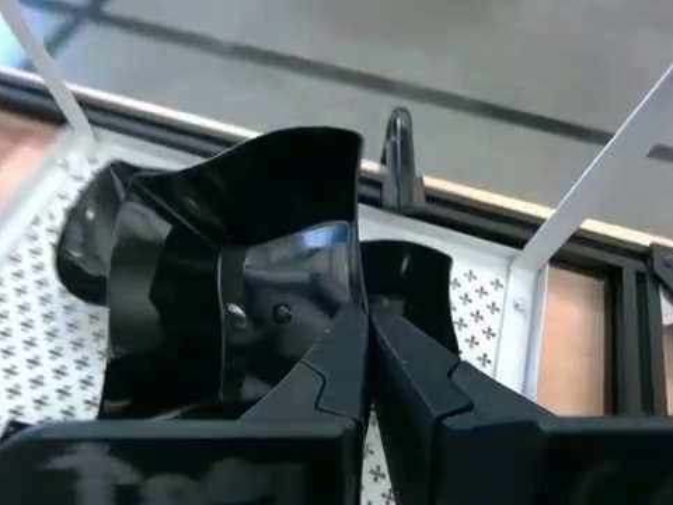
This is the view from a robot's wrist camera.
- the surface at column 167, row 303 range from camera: 15 cm
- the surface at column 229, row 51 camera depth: 166 cm
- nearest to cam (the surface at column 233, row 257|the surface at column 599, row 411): the surface at column 233, row 257
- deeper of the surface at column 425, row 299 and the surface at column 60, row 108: the surface at column 60, row 108
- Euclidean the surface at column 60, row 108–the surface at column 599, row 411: 38 cm
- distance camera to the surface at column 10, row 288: 25 cm
